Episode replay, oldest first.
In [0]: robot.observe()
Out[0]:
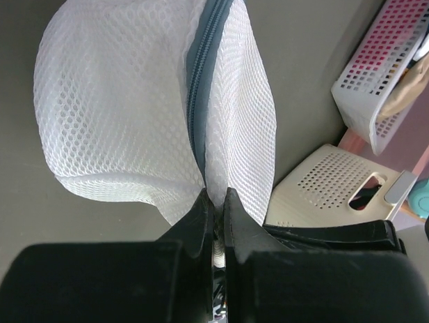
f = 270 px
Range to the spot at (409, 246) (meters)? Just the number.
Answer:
0.21
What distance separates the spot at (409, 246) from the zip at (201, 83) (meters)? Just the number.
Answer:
0.21
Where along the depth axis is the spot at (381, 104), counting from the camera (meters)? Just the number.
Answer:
0.45
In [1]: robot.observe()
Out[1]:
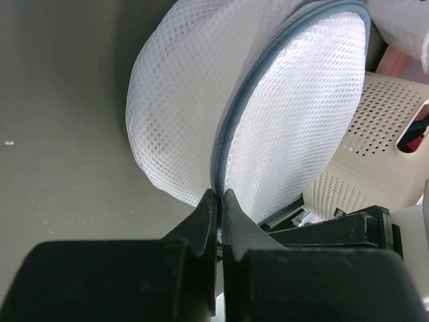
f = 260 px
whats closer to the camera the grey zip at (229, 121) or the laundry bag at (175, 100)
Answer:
grey zip
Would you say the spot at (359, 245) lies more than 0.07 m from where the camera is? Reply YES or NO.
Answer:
NO
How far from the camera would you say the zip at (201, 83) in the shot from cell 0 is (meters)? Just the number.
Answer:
0.14
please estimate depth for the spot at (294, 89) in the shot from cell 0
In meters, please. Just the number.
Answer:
0.43
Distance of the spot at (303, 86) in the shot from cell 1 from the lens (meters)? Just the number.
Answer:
0.16
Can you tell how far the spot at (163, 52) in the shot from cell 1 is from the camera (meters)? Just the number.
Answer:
0.15
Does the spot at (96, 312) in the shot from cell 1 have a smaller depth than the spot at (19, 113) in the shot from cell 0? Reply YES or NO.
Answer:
YES
